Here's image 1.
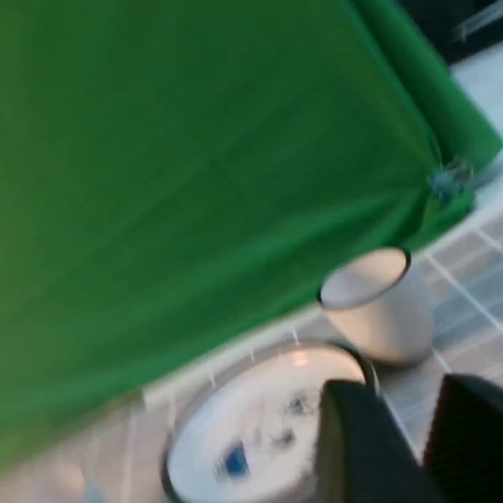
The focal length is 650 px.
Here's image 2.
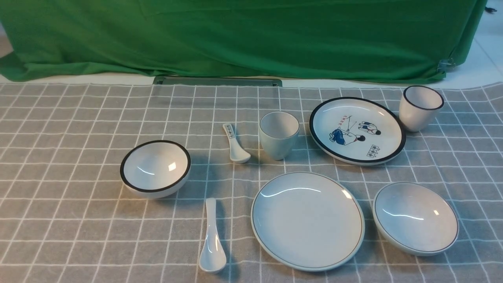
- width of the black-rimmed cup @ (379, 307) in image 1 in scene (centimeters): 7.3
